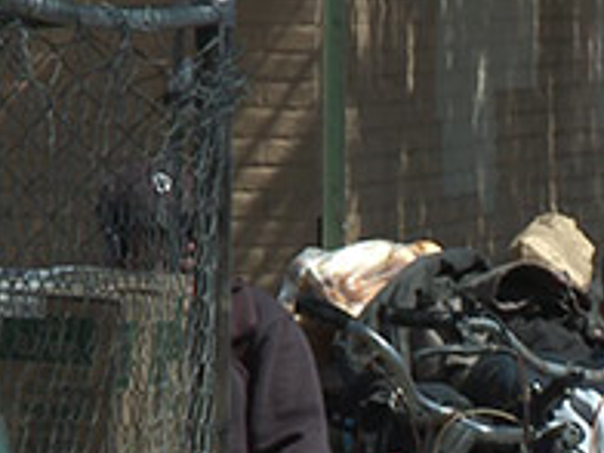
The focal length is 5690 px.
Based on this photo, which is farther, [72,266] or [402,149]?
[402,149]

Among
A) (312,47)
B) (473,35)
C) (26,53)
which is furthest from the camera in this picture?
(473,35)

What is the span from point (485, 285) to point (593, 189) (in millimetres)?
18936

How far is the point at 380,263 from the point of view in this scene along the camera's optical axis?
14.7 m

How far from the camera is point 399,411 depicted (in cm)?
1283

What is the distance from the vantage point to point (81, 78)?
1109 cm

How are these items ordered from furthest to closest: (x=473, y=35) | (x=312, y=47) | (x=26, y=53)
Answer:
(x=473, y=35) > (x=312, y=47) > (x=26, y=53)

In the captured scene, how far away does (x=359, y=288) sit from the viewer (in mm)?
14464

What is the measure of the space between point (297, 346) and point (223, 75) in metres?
1.18

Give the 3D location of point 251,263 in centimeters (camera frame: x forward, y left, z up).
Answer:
(2348, 21, -15)

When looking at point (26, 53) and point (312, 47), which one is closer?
point (26, 53)

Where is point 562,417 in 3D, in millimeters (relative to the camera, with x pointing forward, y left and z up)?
(11432, -524, -385)

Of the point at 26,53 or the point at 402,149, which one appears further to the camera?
the point at 402,149

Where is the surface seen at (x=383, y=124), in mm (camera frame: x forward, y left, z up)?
(25788, -370, 461)

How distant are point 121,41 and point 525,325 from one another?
3397 mm

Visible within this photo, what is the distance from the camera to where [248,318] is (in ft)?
40.4

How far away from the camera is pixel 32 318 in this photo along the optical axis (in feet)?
34.8

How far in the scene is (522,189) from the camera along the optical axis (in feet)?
99.2

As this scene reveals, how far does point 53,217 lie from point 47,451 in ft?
2.18

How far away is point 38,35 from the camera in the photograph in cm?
1245

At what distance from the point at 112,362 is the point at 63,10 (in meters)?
0.66

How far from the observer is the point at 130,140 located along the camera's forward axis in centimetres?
1205

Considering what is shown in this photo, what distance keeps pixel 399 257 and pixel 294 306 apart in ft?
3.84
